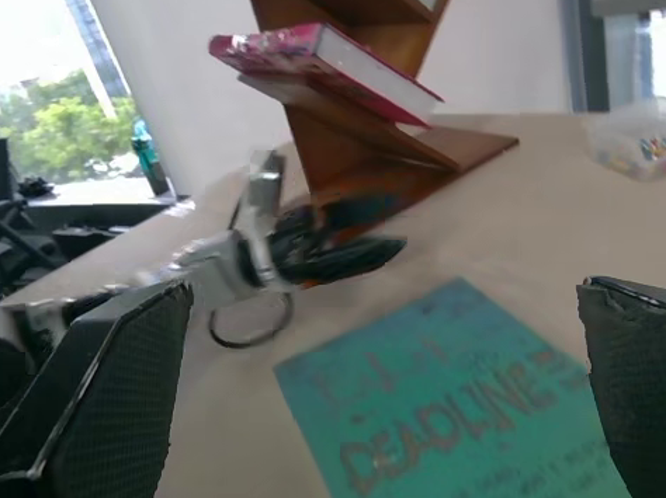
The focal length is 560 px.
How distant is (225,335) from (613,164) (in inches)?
16.55

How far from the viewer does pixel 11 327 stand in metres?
0.371

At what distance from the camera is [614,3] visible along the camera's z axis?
83.2cm

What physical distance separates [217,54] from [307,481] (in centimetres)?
43.9

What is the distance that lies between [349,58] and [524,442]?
0.325 m

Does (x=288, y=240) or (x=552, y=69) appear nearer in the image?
(x=288, y=240)

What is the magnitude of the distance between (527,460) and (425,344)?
4.30 inches

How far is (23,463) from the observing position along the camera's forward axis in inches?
2.26

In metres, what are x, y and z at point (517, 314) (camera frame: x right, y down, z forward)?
(0.140, 0.050, 0.421)

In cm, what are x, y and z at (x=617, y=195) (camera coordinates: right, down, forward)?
(26.8, -5.0, 51.9)

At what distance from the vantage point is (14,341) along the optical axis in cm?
36.2

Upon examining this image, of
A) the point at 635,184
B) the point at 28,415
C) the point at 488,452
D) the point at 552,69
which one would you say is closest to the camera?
the point at 28,415

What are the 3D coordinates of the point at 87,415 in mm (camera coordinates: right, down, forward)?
(-29, 20, 64)

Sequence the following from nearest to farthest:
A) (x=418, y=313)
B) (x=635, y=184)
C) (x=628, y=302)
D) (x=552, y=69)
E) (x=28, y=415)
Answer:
(x=28, y=415), (x=628, y=302), (x=418, y=313), (x=635, y=184), (x=552, y=69)

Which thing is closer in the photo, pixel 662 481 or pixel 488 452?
pixel 662 481

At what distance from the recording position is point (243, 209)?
0.439 m

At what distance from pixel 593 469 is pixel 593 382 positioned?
213mm

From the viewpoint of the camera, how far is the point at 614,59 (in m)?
0.862

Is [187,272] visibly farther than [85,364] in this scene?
Yes

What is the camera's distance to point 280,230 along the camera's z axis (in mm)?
430

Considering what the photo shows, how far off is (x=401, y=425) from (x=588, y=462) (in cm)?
10.1

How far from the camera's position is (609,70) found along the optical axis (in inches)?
33.76

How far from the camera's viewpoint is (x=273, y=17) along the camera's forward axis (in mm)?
654
